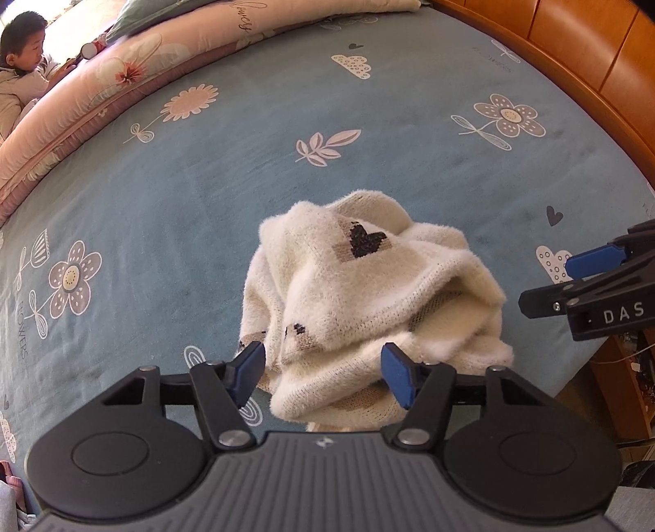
Point (129, 195) closer than 20cm to the lens? (yes/no)
No
camera to point (317, 103) distance pls
Measure in cm.
52.6cm
What's the distance from my viewpoint to point (540, 144) in cm?
45.1cm
how far is it point (221, 218) to point (129, 195)
Measure in cm.
23.2cm
For this photo, is point (285, 423) or point (148, 280) closer to the camera?
Point (285, 423)
Please tell me the depth of point (159, 254) as seen from the camera. Measure in cm.
43.4cm
In this picture, how far from the camera is point (221, 218) in cm?
44.9cm
